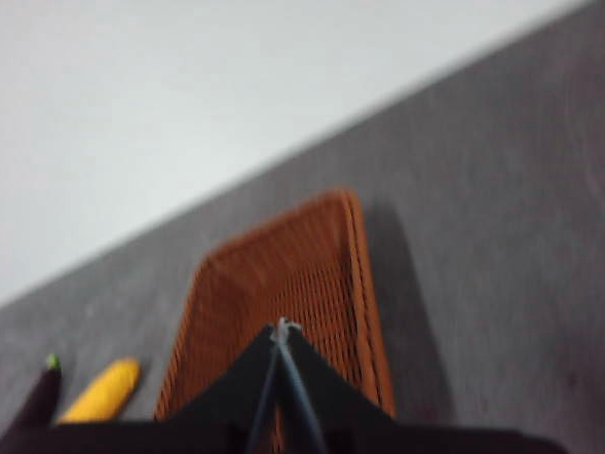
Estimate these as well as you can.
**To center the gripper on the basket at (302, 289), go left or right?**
right

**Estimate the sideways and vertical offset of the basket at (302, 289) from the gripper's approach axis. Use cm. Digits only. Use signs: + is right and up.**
[1.9, -13.6]

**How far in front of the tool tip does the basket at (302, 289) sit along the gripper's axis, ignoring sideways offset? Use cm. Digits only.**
30.0

